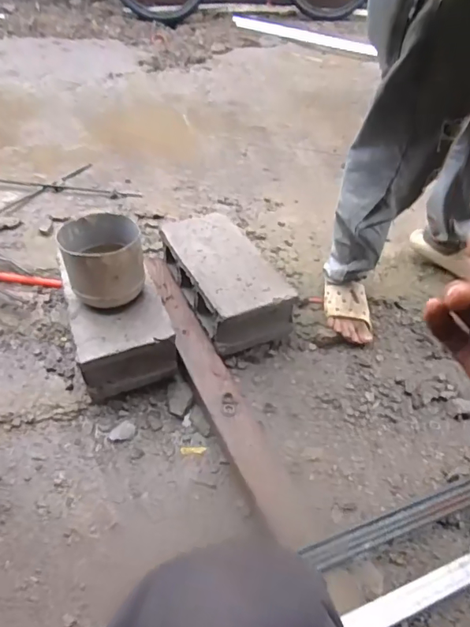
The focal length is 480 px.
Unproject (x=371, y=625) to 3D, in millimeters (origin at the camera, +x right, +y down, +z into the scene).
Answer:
(193, 439, 673)

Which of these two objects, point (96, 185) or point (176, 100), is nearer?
point (96, 185)

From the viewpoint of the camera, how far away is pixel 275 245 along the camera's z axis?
1.37 m

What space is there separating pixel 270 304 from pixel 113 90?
4.804 ft

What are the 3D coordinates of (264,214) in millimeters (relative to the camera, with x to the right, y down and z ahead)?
(94, -313, 1508)

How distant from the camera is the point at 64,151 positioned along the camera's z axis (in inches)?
67.35

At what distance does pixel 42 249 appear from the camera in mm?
1359

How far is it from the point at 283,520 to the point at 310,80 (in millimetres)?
1950

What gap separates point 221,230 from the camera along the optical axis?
1.21 m

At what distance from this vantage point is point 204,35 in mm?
2547

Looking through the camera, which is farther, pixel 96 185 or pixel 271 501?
pixel 96 185

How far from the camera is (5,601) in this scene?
74.3 cm

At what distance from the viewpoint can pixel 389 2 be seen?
68.9 centimetres

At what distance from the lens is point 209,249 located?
45.16 inches

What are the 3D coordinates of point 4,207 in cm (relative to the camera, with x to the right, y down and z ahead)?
(-71.3, -32.8, 147.4)

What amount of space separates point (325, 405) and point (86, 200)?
101.7cm

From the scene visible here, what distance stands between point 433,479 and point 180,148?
1.41m

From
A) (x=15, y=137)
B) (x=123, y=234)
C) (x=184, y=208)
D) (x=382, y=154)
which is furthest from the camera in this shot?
(x=15, y=137)

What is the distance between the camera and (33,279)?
4.072ft

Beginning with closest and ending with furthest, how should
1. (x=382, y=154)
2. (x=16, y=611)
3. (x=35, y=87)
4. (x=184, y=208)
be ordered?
(x=16, y=611)
(x=382, y=154)
(x=184, y=208)
(x=35, y=87)

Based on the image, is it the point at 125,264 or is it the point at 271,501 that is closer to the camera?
the point at 271,501

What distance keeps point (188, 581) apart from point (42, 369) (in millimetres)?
860

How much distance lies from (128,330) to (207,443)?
274 mm
